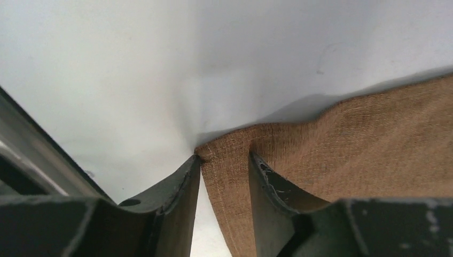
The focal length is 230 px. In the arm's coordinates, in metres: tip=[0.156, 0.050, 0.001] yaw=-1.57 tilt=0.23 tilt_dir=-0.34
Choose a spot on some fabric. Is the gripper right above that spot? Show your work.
Fabric: pixel (373, 150)
Where the gripper would land: (225, 156)
Offset right in the picture: about 0.099 m
Offset up in the picture: about 0.001 m
Picture right, in the arm's axes = (cos(yaw), sin(yaw)) = (cos(-1.57), sin(-1.57)) = (0.001, -1.000)
Picture up, in the arm's axes = (-sin(yaw), cos(yaw)) = (1.000, 0.001)
Move = offset right * picture right + offset up * picture up = 0.099 * (0.001, -1.000) + 0.001 * (1.000, 0.001) = (0.001, -0.099) m
Goal = tip + move = (0.156, 0.050) + (0.001, -0.099) = (0.157, -0.049) m
Length of the move = sqrt(0.001^2 + (-0.099)^2) = 0.099 m
Lined up (within 0.02 m)? 0.099 >= 0.02, so no
